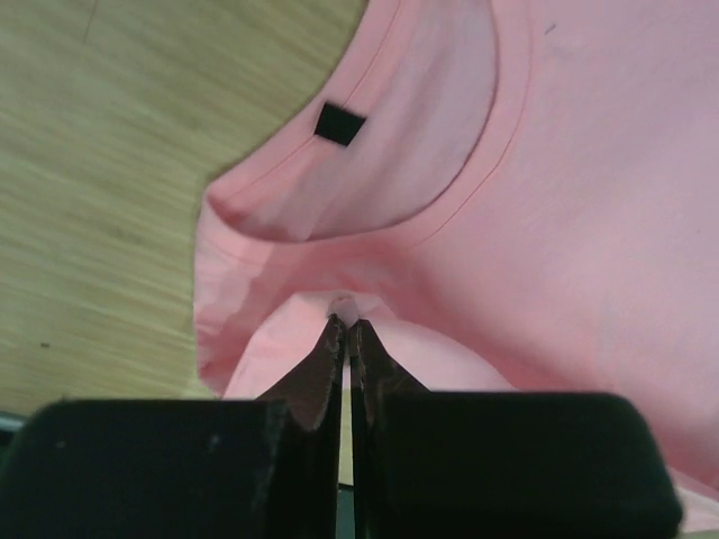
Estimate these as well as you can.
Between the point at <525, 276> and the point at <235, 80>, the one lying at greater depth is the point at <525, 276>.
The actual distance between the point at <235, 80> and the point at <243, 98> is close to 0.8 centimeters.
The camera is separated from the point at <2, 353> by 24.7 centimeters.
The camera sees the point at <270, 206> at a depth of 22.1 centimeters.
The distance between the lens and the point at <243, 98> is 19.4 centimeters.
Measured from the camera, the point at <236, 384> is 25.2 centimeters away.
